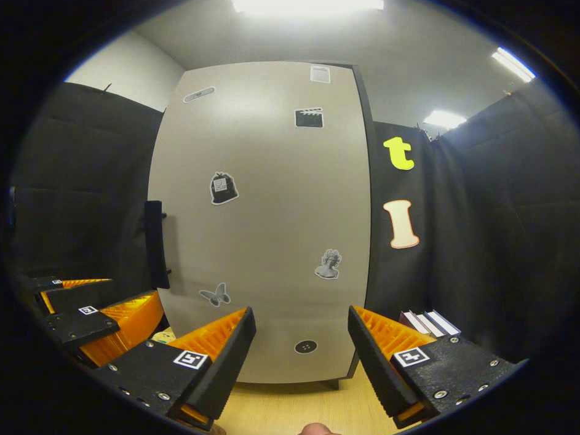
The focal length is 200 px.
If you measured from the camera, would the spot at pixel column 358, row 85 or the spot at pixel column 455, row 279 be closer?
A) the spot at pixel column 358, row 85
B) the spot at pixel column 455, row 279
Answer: A
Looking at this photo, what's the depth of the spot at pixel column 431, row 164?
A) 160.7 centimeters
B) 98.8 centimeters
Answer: B
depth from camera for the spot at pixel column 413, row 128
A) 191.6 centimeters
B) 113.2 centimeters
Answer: B
